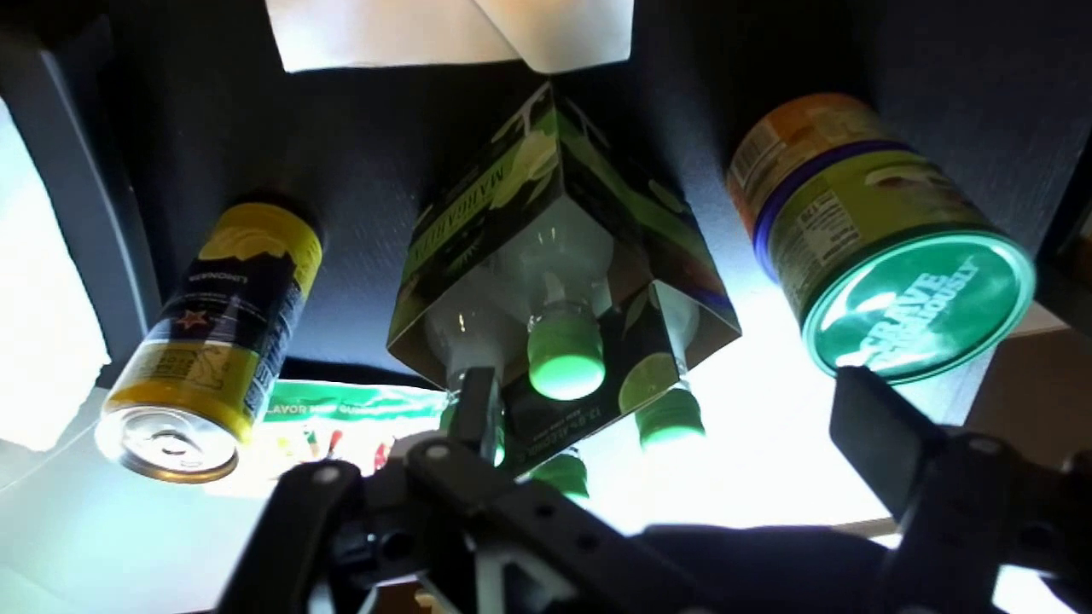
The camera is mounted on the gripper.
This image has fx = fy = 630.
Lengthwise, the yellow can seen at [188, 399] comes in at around 14.5 cm.
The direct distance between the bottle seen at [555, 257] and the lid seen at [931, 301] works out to 14.9 cm.
